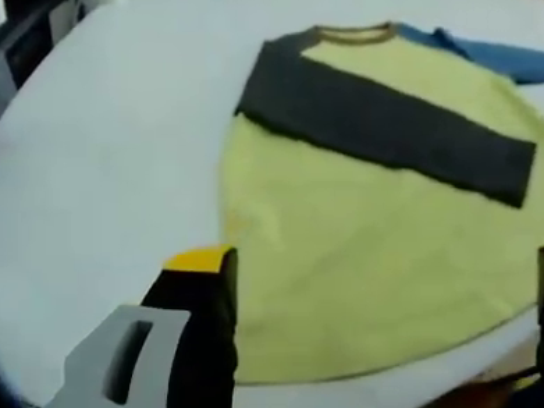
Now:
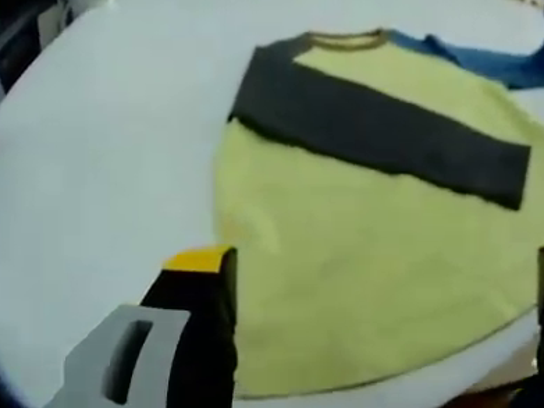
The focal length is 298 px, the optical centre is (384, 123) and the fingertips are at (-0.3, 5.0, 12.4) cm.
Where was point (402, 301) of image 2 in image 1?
[398, 297]
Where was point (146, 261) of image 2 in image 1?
[156, 255]
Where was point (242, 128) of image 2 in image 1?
[248, 122]
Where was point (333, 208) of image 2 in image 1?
[334, 203]
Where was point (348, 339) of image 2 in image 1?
[346, 333]
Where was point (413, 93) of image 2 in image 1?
[421, 88]
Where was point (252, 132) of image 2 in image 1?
[257, 127]
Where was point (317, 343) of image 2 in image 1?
[314, 336]
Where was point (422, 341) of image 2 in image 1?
[418, 337]
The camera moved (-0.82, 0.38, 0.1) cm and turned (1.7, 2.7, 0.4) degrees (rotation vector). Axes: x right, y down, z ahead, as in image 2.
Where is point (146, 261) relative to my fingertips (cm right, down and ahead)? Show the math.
Same point in image 1: (156, 255)
Lens distortion: too large to triangulate
Depth by eye ~ 14.2 cm
Right of the camera ~ -16.8 cm
Down from the camera ~ 9.8 cm
Offset = (right, down, depth) - fingertips = (-16.8, 9.8, 14.2) - (-0.3, 5.0, 12.4) = (-16.5, 4.8, 1.8) cm
Between the fingers? no
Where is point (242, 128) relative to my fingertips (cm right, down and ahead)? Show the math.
Same point in image 1: (248, 122)
Lens distortion: too large to triangulate
Depth by eye ~ 25.3 cm
Right of the camera ~ -13.1 cm
Down from the camera ~ 0.5 cm
Offset = (right, down, depth) - fingertips = (-13.1, 0.5, 25.3) - (-0.3, 5.0, 12.4) = (-12.8, -4.5, 12.9) cm
Between the fingers? no
